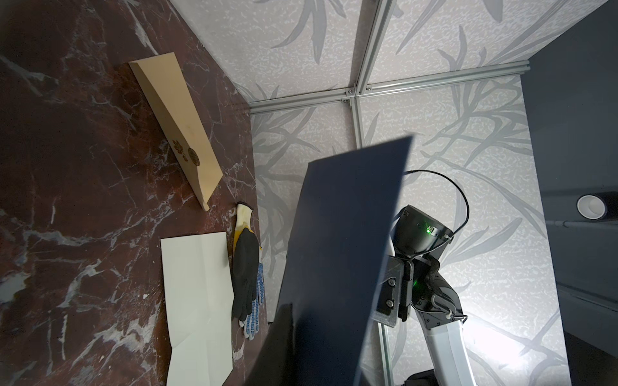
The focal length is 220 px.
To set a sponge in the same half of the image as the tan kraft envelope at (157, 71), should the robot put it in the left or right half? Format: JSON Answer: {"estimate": "left"}
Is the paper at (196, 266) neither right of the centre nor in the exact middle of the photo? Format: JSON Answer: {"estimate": "yes"}
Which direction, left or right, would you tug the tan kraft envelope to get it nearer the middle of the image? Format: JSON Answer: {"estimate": "right"}
